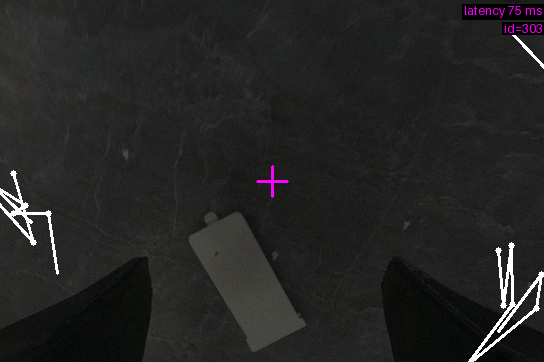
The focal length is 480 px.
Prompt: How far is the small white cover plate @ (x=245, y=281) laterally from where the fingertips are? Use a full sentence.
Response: To line the gripper up with the small white cover plate @ (x=245, y=281), it needs to move 0.009 m to the left.

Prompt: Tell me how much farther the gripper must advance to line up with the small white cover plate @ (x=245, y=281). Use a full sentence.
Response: The approach-axis offset between the TCP and the small white cover plate @ (x=245, y=281) is 0.023 m.

